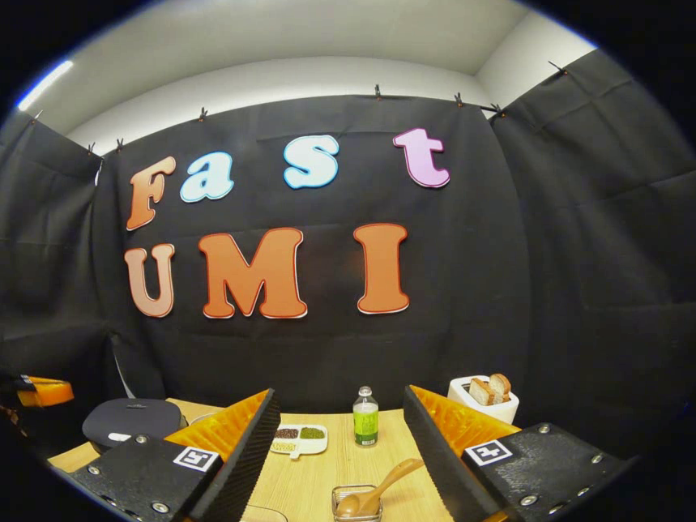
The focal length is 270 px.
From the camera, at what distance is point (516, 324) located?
0.76m

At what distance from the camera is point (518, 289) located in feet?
2.52

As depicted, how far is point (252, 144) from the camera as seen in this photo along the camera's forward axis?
2.737 ft

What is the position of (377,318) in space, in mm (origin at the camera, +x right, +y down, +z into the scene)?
(92, 204, 782)

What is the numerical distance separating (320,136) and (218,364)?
0.99 metres

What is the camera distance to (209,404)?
2.470 feet

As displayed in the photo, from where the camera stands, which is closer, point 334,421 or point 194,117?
point 334,421

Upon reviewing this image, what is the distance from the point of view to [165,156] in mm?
824

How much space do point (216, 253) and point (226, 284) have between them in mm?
120

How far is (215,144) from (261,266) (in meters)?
0.61

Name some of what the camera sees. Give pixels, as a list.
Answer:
- rice cooker (131,421)
- spoon (382,485)

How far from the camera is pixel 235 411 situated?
101 mm

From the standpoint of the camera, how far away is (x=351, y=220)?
797 millimetres

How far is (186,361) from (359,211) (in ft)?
2.87

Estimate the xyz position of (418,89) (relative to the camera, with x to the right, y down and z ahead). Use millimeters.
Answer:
(335, -910, 918)

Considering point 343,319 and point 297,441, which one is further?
point 343,319

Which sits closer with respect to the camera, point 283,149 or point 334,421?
point 334,421

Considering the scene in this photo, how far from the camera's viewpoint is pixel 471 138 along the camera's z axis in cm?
85.1
